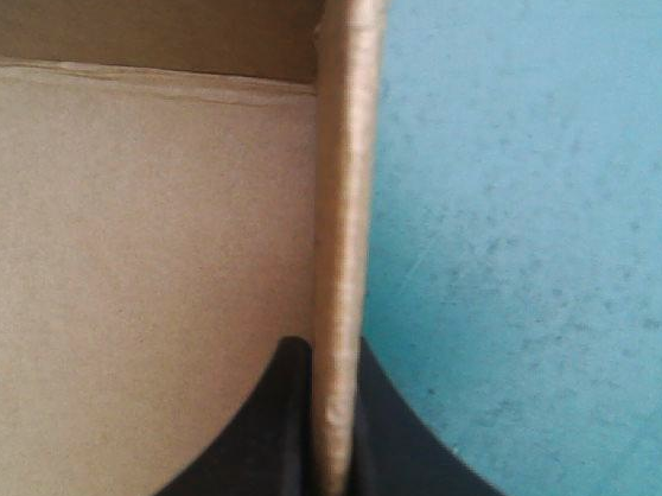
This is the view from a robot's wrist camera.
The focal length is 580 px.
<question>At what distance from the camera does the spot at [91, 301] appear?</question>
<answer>Approximately 163 mm.</answer>
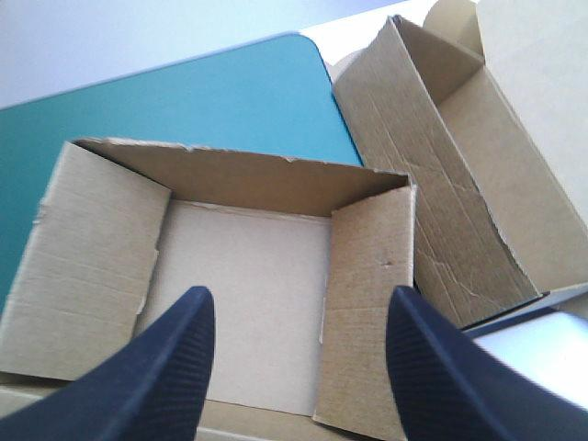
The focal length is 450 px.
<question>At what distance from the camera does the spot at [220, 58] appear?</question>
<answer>Approximately 510 mm.</answer>
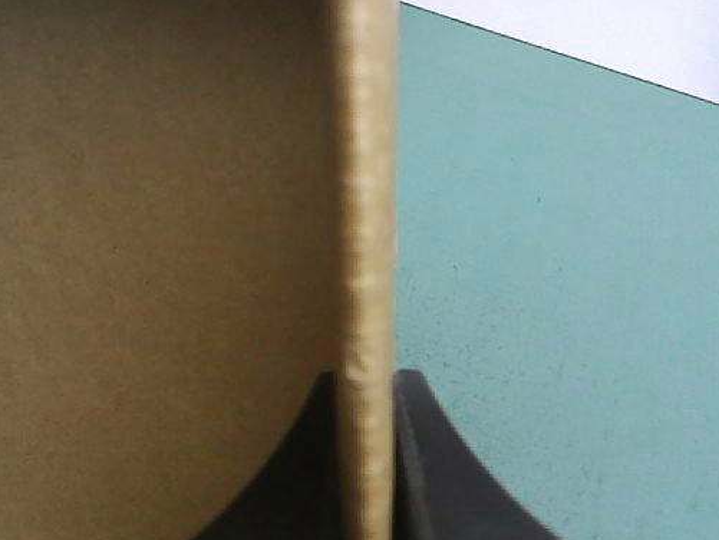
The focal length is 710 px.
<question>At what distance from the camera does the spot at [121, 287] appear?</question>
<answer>Approximately 166 mm.</answer>
